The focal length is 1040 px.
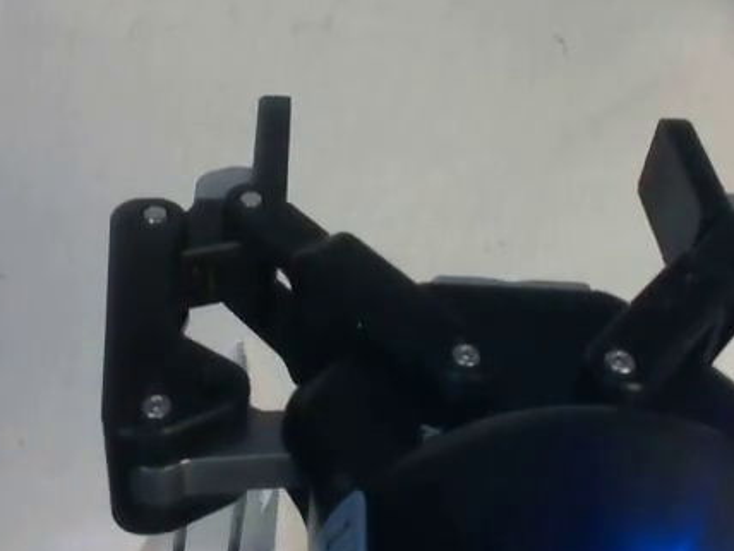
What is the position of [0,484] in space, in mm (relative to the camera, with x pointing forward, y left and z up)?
(682, 241, -138)

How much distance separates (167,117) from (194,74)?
0.094 feet

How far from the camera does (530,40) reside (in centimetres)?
56.4

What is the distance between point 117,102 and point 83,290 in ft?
0.406

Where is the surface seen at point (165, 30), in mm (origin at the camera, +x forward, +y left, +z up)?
(524, 102, 124)

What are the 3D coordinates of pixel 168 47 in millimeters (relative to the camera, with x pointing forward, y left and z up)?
(529, 101, 116)

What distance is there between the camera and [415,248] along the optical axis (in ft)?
2.067

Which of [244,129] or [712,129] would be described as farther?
[712,129]

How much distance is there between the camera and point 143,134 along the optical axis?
55.5 centimetres

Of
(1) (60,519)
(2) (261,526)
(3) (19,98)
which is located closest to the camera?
(3) (19,98)

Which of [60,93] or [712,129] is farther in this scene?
[712,129]

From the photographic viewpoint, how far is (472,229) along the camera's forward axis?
0.629 metres

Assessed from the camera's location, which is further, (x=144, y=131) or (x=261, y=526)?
(x=261, y=526)

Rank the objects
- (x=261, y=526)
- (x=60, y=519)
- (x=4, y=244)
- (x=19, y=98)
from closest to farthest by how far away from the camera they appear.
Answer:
(x=19, y=98)
(x=4, y=244)
(x=60, y=519)
(x=261, y=526)

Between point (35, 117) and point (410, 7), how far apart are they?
0.666 feet

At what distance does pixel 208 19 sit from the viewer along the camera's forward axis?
1.721 ft

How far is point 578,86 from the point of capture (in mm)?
586

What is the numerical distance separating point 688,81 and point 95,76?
326mm

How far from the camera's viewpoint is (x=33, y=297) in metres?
0.603

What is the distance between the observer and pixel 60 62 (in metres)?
0.524

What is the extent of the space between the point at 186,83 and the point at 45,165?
89 millimetres

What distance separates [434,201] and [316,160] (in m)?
0.077

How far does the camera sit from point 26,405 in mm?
648
